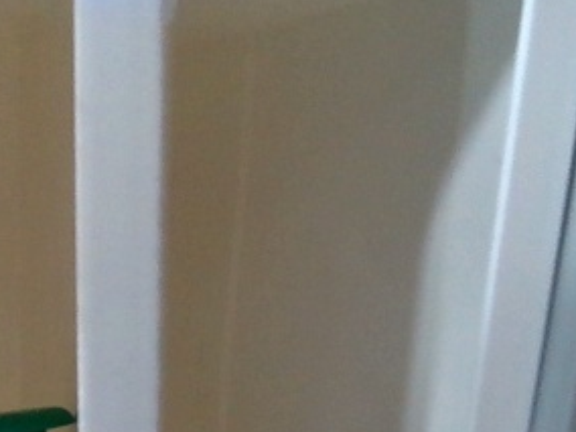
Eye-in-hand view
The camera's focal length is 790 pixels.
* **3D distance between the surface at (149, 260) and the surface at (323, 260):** 10.5 cm.
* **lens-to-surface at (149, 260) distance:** 10.8 cm.
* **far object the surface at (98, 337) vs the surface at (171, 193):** The surface at (171, 193).
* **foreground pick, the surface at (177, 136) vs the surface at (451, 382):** The surface at (451, 382).
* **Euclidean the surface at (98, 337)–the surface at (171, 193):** 23.2 cm.
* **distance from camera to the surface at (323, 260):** 20.9 cm.
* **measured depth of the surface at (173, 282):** 33.7 cm.
